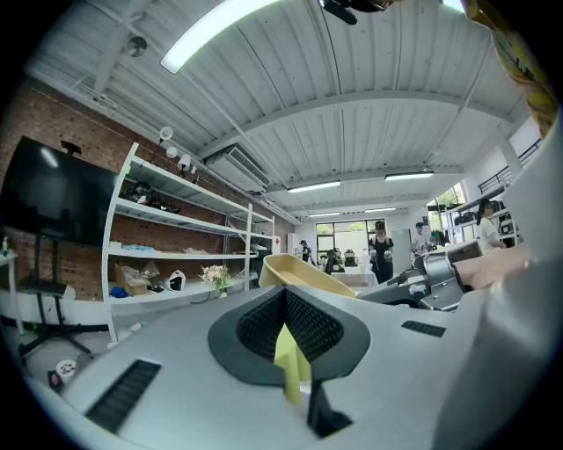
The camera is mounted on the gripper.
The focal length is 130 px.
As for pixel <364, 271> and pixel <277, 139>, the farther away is pixel <277, 139>.
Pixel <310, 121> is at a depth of 5.8 ft.
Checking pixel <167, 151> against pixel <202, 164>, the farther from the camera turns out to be pixel <202, 164>.
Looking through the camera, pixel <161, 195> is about 5.2 ft away.
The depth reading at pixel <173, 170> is 5.9 ft.
